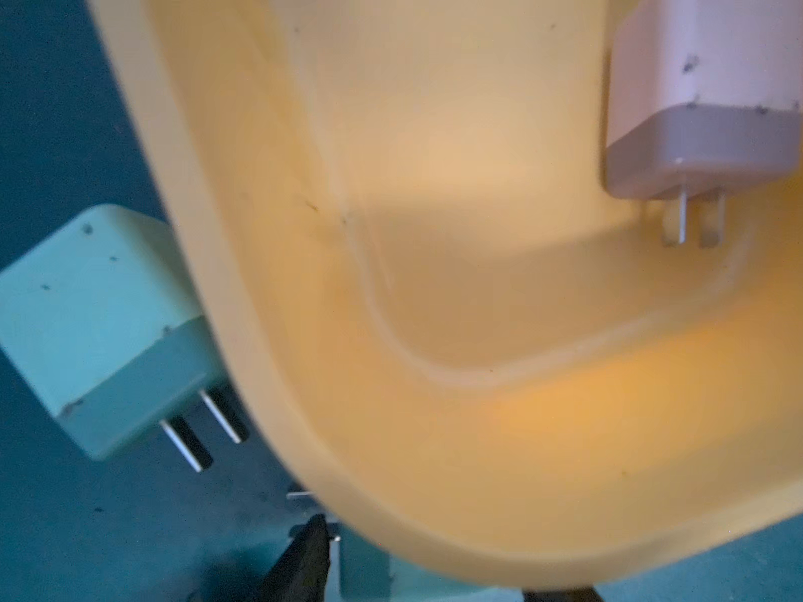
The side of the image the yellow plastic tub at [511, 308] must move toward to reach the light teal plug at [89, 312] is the left.
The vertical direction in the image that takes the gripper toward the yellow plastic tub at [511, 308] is up.
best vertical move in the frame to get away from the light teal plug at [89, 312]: down
